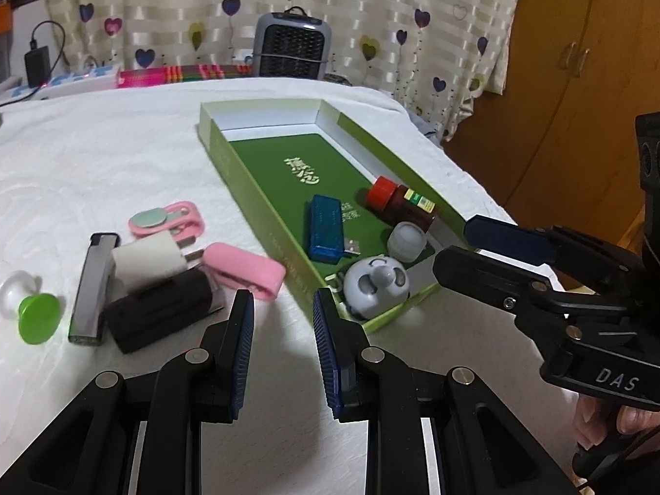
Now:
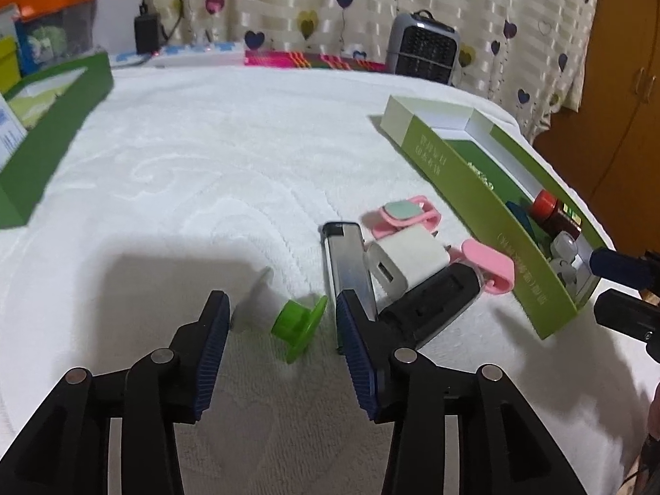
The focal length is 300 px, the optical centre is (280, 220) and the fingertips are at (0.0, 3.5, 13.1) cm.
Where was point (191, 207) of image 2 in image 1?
[15, 228]
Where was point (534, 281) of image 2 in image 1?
[305, 287]
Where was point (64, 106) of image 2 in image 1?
out of view
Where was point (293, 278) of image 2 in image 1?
[57, 283]
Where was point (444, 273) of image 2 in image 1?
[170, 278]
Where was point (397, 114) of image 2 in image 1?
[205, 120]
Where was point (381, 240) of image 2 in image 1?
[121, 247]
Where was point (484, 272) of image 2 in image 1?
[229, 277]
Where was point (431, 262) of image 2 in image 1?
[159, 267]
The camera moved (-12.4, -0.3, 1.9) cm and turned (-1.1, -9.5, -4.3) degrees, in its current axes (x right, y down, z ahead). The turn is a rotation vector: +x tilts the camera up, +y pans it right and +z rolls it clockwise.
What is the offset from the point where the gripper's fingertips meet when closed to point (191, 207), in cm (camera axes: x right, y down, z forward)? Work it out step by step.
Match in image 1: (15, 228)
Lens distortion: too large to triangulate
Depth ≈ 17.9 cm
Right of the camera ≈ -5.5 cm
Down from the camera ≈ -0.8 cm
From the fingertips = (right, down, depth) - fingertips = (-5.5, -0.8, 17.9) - (0.0, 3.5, 13.1) = (-5.5, -4.3, 4.8) cm
Between the fingers? no
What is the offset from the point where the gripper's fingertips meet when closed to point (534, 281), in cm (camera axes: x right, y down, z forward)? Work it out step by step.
Match in image 1: (305, 287)
Lens distortion: too large to triangulate
Depth ≈ 13.6 cm
Right of the camera ≈ 16.1 cm
Down from the camera ≈ 3.9 cm
From the fingertips = (right, down, depth) - fingertips = (16.1, 3.9, 13.6) - (0.0, 3.5, 13.1) = (16.1, 0.4, 0.5) cm
Between the fingers? no
